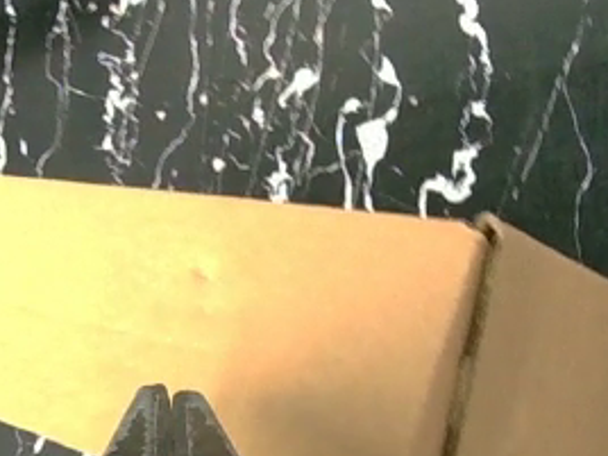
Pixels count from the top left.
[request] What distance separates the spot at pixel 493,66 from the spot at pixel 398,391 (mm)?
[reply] Approx. 240 millimetres.
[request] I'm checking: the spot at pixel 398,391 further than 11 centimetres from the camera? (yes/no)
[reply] Yes.
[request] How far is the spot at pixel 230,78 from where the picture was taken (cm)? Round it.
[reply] Approx. 43 centimetres.
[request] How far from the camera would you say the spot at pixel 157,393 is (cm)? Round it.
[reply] Approx. 14 centimetres.
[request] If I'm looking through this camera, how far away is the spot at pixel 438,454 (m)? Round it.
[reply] Approx. 0.15 metres.
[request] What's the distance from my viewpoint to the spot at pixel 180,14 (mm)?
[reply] Approx. 457 millimetres.
